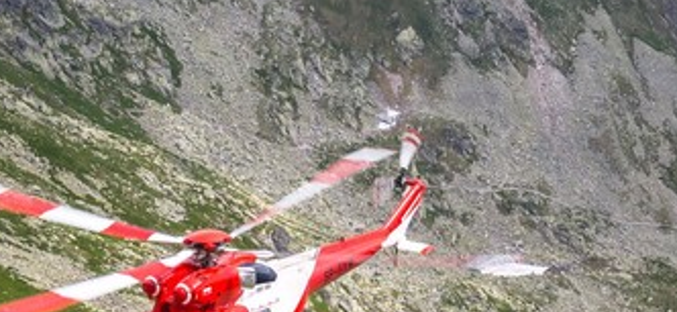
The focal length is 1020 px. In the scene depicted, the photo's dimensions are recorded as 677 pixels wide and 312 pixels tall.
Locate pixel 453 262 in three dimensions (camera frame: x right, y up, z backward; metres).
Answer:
(3.55, -3.30, -32.05)

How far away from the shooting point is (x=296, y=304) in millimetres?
34309

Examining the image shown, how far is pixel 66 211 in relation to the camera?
873 inches

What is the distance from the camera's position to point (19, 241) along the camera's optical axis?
7393 centimetres

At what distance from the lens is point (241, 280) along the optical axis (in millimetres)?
29490

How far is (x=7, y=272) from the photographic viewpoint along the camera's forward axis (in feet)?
216

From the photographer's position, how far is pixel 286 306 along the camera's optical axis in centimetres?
3345

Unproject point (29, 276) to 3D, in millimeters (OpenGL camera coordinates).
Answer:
(-20866, -8122, -67757)

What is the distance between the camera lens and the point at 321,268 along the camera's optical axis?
35.9 metres

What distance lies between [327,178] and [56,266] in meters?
47.0

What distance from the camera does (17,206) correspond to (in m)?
21.3

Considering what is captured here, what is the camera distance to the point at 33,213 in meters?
21.3

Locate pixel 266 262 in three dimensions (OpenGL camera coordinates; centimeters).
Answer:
(-234, -340, -3267)

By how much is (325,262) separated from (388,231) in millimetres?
4828
